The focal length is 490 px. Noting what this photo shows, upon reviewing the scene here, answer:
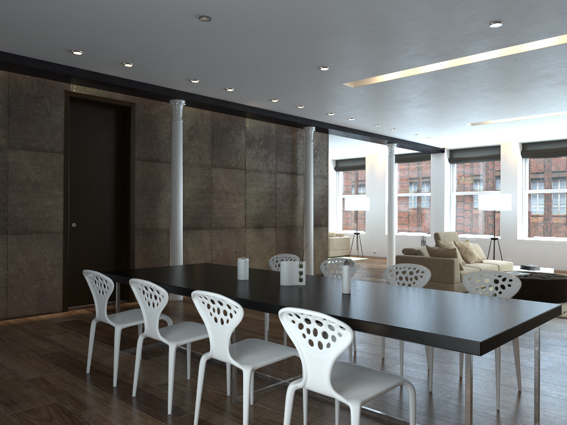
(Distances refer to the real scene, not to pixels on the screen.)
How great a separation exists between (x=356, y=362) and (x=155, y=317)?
184 centimetres

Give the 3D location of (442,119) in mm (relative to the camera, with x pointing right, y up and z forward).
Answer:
(2907, 1700, 8999)

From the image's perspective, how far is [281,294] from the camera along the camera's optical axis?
127 inches

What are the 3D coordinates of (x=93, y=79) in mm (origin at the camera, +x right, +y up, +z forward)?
(-2340, 1631, 6040)

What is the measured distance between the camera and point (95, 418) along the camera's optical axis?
9.87ft

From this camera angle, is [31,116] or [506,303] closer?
[506,303]

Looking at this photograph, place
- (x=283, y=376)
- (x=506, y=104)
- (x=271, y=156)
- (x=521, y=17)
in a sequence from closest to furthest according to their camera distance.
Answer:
(x=283, y=376)
(x=521, y=17)
(x=506, y=104)
(x=271, y=156)

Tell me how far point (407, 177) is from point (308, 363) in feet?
40.9

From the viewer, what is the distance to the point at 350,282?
128 inches

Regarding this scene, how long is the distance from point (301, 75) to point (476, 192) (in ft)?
26.9

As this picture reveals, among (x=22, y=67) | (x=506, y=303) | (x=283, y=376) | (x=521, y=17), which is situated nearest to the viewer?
(x=506, y=303)

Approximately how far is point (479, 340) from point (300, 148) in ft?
25.1

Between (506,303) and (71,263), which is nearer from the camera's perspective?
(506,303)

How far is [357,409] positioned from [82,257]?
5.42m

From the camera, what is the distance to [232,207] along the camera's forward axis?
8229mm

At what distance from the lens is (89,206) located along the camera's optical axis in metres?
6.68

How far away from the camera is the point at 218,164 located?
8.00 m

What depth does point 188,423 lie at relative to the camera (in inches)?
116

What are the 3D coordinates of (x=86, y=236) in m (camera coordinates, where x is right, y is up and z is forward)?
(-2.67, -0.33, 6.65)

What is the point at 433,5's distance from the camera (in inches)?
161

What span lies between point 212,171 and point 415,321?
5.90 m

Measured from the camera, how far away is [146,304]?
3.26 m

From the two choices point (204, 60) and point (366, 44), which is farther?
point (204, 60)
